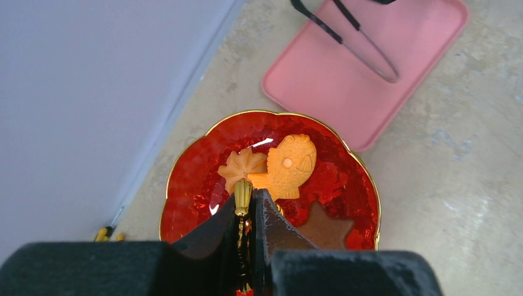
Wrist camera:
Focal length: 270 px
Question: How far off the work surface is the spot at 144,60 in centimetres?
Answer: 9.6 centimetres

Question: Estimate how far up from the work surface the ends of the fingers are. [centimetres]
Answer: 28.8 centimetres

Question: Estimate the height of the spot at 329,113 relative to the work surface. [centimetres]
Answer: 0.0 centimetres

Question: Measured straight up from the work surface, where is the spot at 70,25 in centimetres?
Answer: 21.0 centimetres

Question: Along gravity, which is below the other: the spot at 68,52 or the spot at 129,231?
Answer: the spot at 129,231

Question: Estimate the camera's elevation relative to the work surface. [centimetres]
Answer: 43.3 centimetres

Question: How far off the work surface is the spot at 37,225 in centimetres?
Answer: 11.3 centimetres

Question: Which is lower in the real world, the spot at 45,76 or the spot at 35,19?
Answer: the spot at 45,76

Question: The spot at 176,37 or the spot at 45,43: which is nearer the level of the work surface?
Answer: the spot at 176,37

